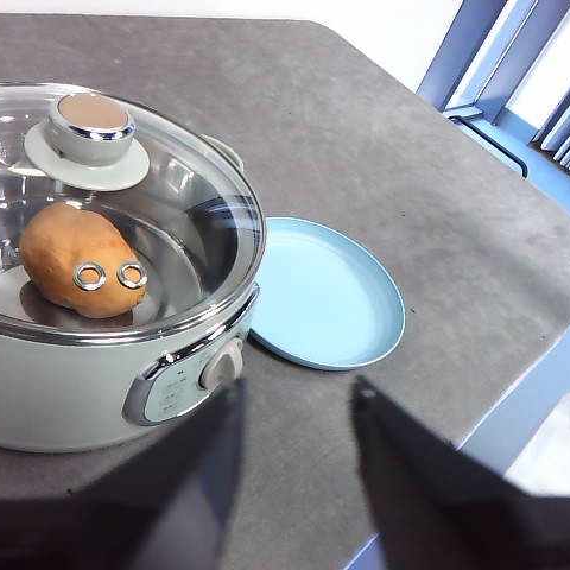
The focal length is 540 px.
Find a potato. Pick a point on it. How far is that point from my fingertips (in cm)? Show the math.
Where the fingertips would meet: pixel (299, 394), depth ≈ 13.3 cm
Potato: pixel (78, 260), depth ≈ 35.8 cm
Ahead = object depth - fingertip depth = 35.8 - 13.3 = 22.5 cm
Right of the fingertips ≈ -14.6 cm
Down from the fingertips ≈ -4.3 cm
Distance = sqrt(ahead^2 + right^2 + down^2) = sqrt(22.5^2 + (-14.6)^2 + (-4.3)^2) = 27.2 cm
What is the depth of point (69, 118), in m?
0.304
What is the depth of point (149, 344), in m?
0.287
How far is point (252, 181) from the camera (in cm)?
66.5
